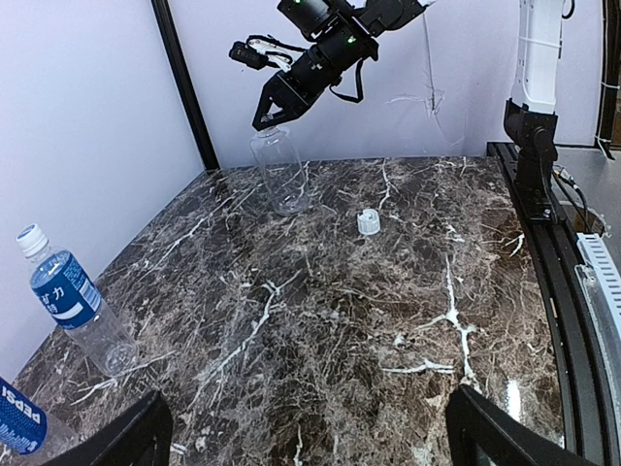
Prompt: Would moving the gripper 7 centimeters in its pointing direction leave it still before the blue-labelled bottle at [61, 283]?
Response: Yep

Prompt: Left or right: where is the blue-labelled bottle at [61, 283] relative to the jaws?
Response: Left!

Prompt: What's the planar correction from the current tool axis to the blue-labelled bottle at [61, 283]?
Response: 24.8 centimeters to the left, 7.1 centimeters down

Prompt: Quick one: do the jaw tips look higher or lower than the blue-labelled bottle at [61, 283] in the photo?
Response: Lower

